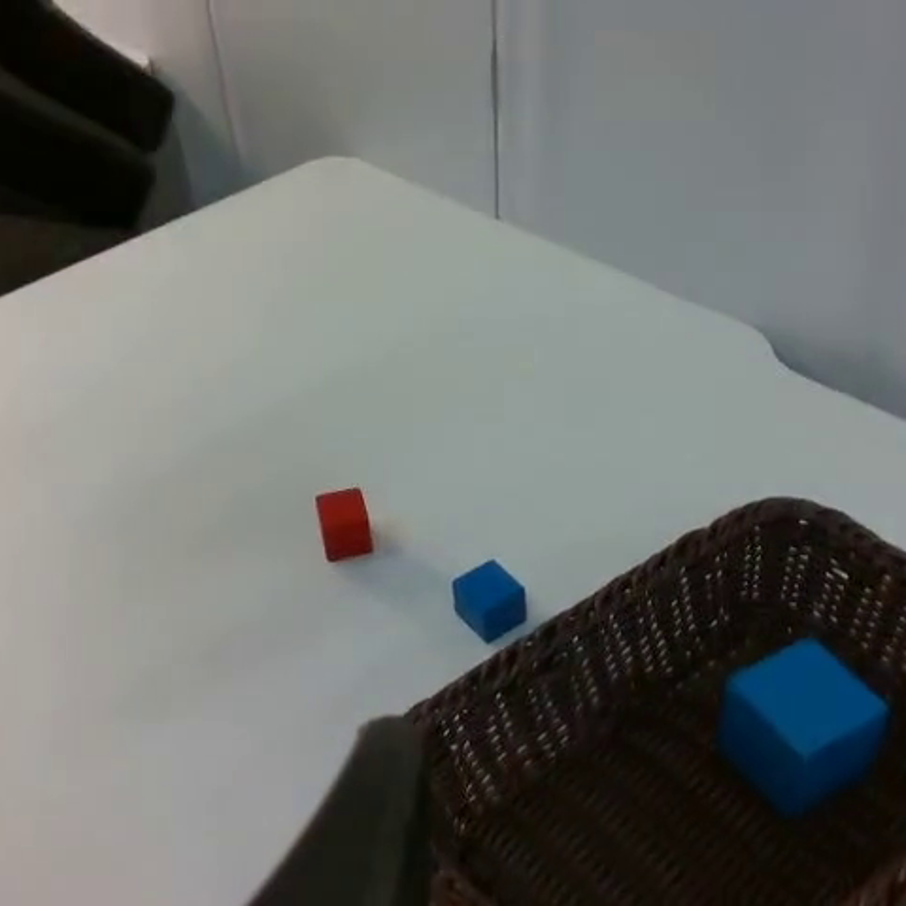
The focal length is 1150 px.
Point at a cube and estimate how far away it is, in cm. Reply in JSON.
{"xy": [803, 721], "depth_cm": 50.5}
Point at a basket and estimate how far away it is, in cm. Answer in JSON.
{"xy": [595, 633], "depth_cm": 55.5}
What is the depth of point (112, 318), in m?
0.910
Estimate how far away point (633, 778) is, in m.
0.552
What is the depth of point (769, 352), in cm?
84.0
